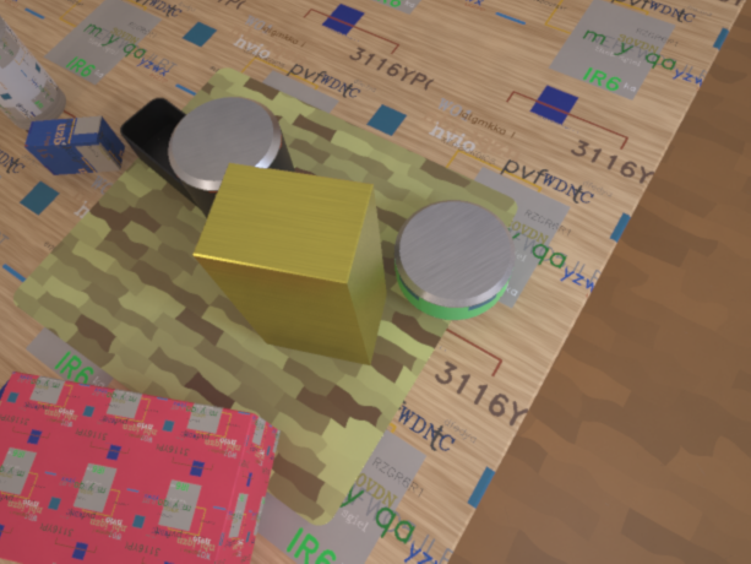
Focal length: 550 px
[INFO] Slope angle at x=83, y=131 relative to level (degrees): 0
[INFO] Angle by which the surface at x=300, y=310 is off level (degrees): 90
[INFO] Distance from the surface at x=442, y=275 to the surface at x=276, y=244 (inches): 5.9
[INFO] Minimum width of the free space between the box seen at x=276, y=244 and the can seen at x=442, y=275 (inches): 0.4
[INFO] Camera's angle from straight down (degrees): 24
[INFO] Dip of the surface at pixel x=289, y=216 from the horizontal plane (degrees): 0
